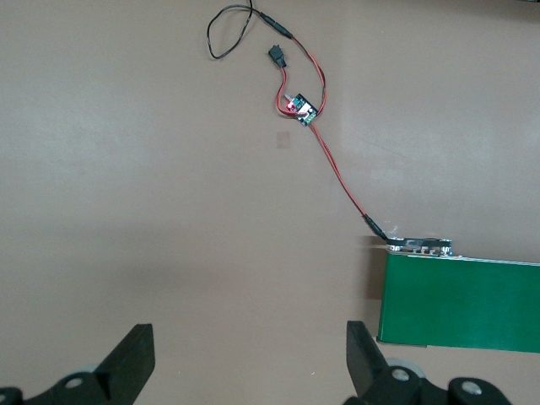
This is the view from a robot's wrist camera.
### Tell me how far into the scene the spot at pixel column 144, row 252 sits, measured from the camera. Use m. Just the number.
0.59

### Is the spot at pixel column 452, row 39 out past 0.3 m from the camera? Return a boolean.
True

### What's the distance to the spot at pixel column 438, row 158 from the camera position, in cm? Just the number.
59

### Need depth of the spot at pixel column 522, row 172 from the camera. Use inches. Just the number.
23

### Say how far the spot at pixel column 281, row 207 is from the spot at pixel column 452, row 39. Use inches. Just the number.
17

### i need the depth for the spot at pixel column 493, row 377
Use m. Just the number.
0.62

